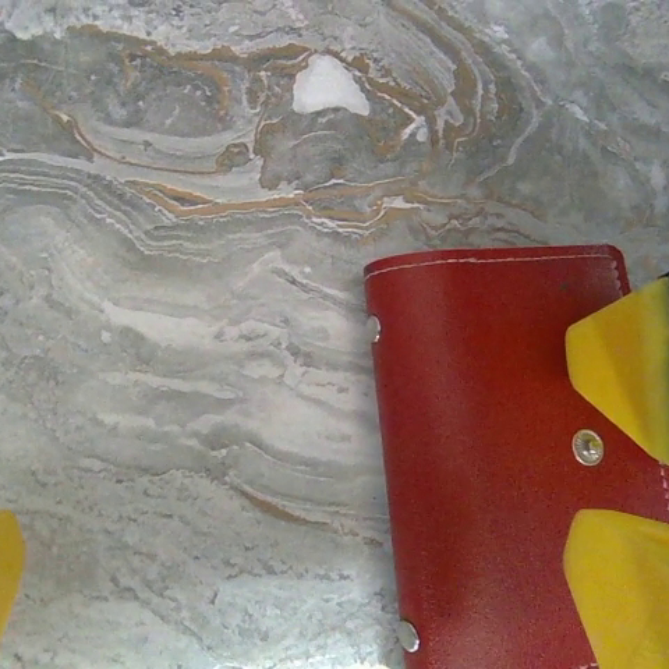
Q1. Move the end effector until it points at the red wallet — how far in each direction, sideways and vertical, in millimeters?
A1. right 44 mm, up 1 mm

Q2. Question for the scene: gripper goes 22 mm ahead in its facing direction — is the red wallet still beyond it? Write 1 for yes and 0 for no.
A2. 1

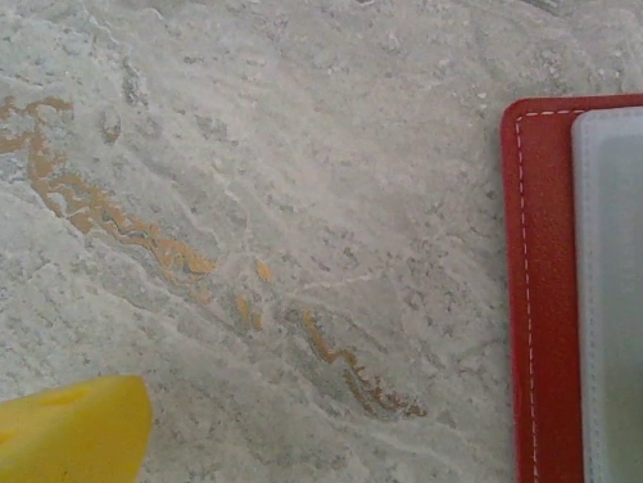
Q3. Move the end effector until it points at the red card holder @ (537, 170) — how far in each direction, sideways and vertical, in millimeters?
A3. right 27 mm, up 37 mm

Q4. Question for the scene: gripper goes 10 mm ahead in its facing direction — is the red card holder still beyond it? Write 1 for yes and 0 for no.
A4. 1

